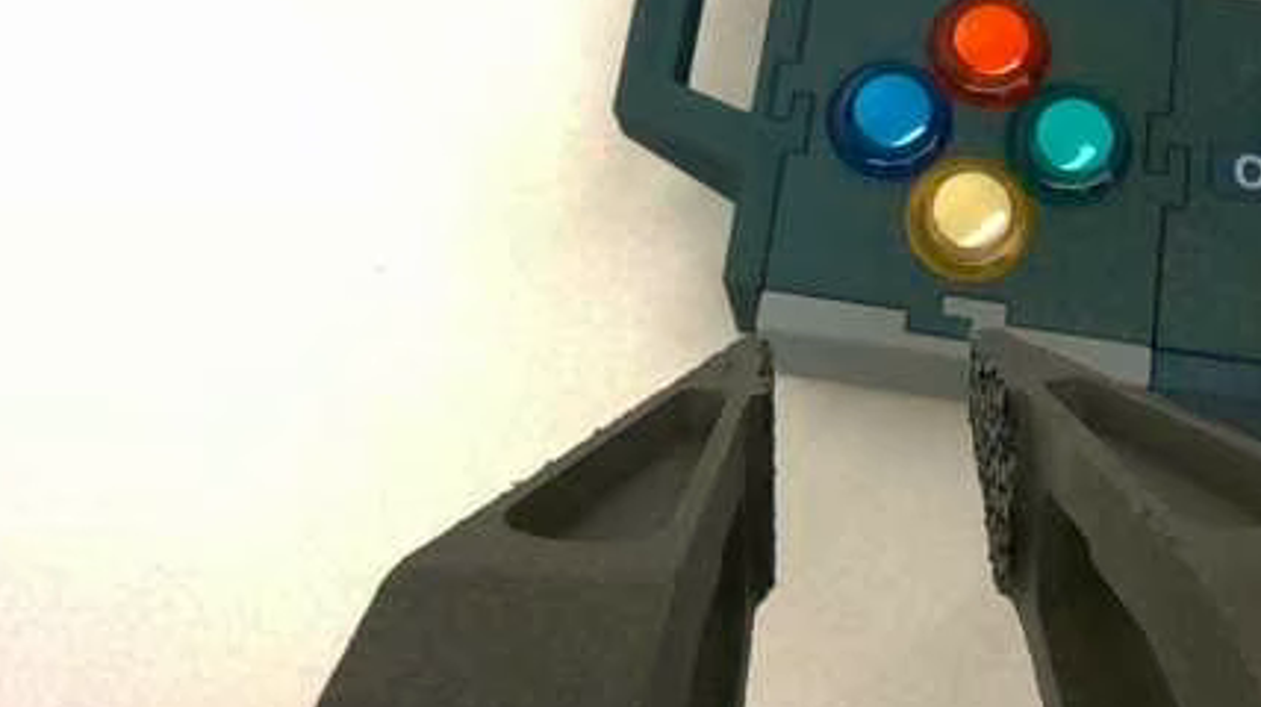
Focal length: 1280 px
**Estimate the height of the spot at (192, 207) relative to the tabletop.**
Its height is 0.0 inches.

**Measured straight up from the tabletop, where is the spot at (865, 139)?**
It's 3.7 inches up.

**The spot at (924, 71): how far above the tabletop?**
Its height is 3.5 inches.

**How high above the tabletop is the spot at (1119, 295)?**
Its height is 3.4 inches.

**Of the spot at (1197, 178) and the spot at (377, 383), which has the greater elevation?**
It's the spot at (1197, 178).

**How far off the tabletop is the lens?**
The camera is at 16.0 inches.

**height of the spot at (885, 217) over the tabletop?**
It's 3.4 inches up.

